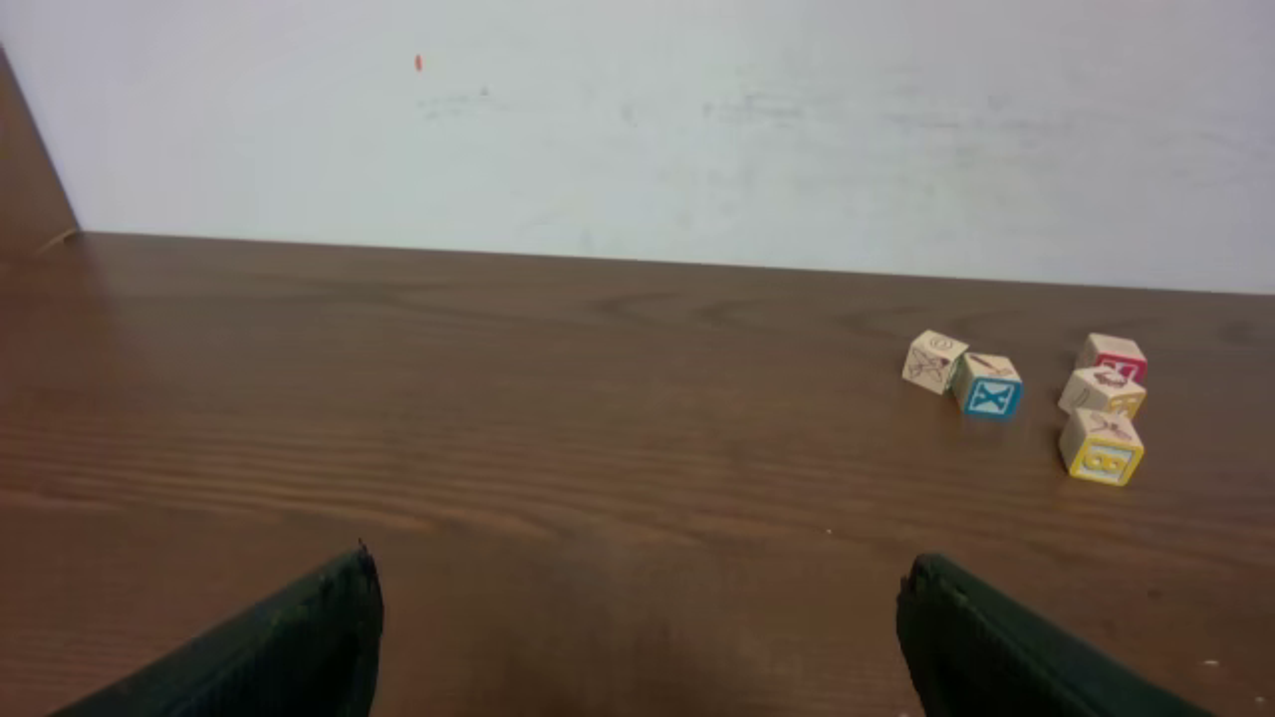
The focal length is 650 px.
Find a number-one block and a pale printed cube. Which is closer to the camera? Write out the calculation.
Number-one block: at (989, 381), depth ~ 40.4 cm
Pale printed cube: at (1100, 445), depth ~ 35.6 cm
Depths: 35.6 < 40.4
Closer: pale printed cube
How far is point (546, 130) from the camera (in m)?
0.57
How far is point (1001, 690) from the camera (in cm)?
7.0
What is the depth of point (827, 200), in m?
0.59
